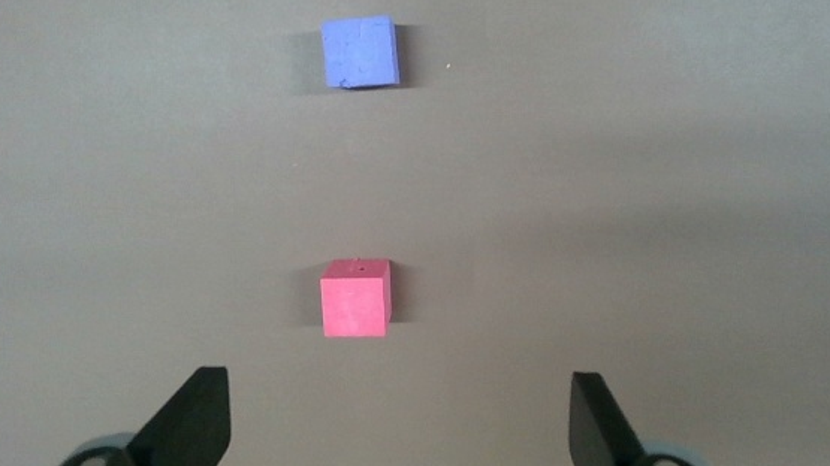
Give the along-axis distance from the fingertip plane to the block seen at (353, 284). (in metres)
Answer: 0.382 metres
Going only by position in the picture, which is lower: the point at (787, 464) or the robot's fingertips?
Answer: the point at (787, 464)
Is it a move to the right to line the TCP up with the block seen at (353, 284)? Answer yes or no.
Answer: no
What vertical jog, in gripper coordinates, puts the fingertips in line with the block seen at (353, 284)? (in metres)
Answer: down by 0.065 metres
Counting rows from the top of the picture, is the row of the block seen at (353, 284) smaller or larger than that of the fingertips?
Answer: smaller
